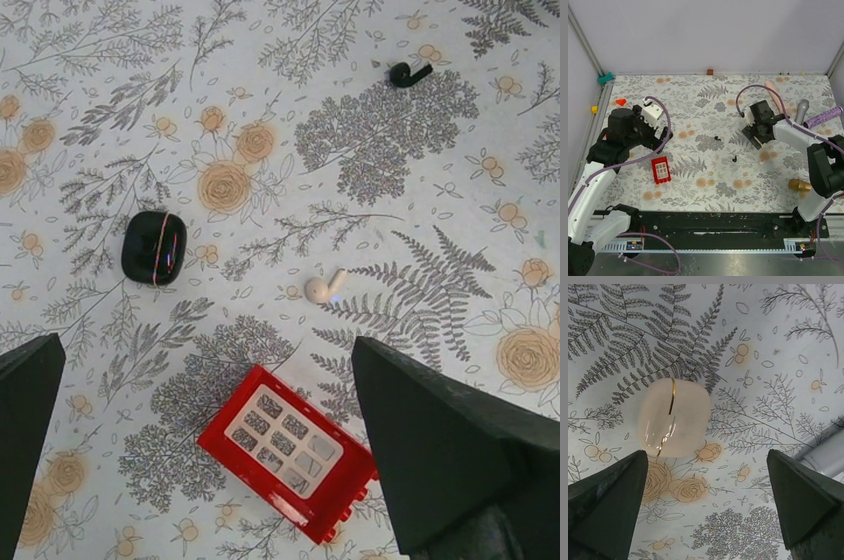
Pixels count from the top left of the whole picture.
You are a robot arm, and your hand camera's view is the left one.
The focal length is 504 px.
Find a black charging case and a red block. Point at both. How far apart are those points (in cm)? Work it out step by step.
Black charging case: at (154, 246), depth ≈ 35.2 cm
Red block: at (289, 449), depth ≈ 33.9 cm
Offset in the image plane ≈ 16.6 cm
Depth offset = 35.2 - 33.9 = 1.3 cm
Total distance = sqrt(offset in the image plane^2 + depth offset^2) = sqrt(16.6^2 + 1.3^2) = 16.7 cm
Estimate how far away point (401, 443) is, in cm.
11.0
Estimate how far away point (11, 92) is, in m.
0.417
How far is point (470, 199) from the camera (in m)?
0.346
